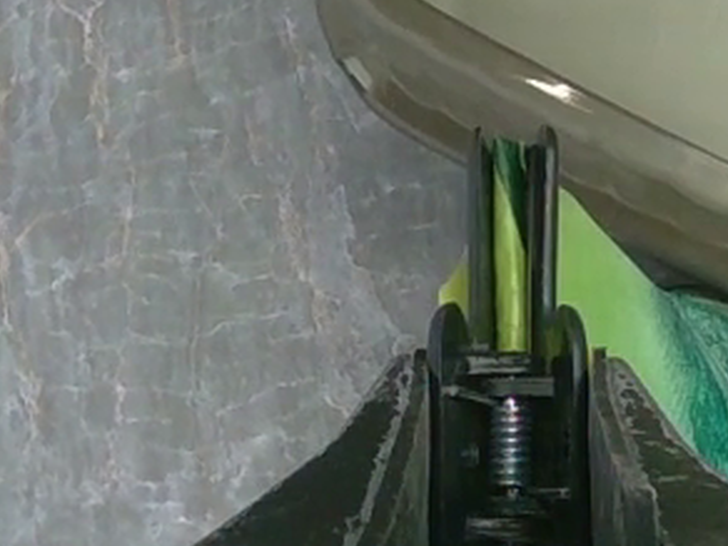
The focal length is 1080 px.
Question: Work out how far the point at (542,218) is from the point at (178,16). In inches, please. Number only.
Answer: 11.8

Question: Where along the depth axis is the point at (542,218), counting from the camera in inches? Number only.
Answer: 6.5

Question: How far is the point at (437,504) from where the picture was taken in inches? Number only.
Answer: 5.7

Question: Do you think the point at (574,372) or the point at (270,310) is closer to the camera?
Answer: point at (574,372)

